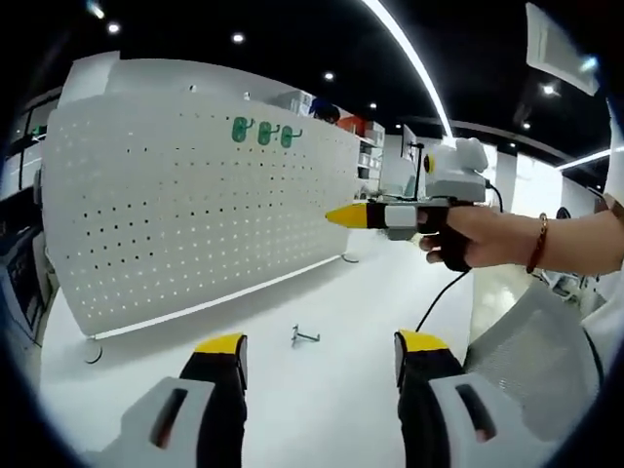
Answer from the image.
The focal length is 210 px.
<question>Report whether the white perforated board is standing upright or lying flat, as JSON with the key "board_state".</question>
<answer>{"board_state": "upright"}</answer>
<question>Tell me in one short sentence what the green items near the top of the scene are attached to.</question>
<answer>The green items are attached to the white perforated board.</answer>
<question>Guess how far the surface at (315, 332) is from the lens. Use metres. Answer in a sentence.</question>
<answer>The camera sees the surface at (315, 332) at a depth of 0.317 m.</answer>
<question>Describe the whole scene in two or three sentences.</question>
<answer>A white perforated board with three green items on it stands on a white table, and a small metal piece lies on the tabletop in front of it. On the right, a person's hand holds a gripper device with a yellow tip, while two more yellow-tipped fingers show at the bottom of the view. The room behind has a dark ceiling with bright strip and spot lights.</answer>
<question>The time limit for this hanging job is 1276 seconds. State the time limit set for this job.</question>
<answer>1276 seconds</answer>
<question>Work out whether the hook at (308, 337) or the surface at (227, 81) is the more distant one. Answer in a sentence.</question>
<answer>Depth comparison of the hook at (308, 337) and the surface at (227, 81): the farther is the surface at (227, 81).</answer>
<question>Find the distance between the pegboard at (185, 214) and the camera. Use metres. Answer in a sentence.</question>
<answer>From the viewpoint of this photo, the pegboard at (185, 214) is 0.268 m away.</answer>
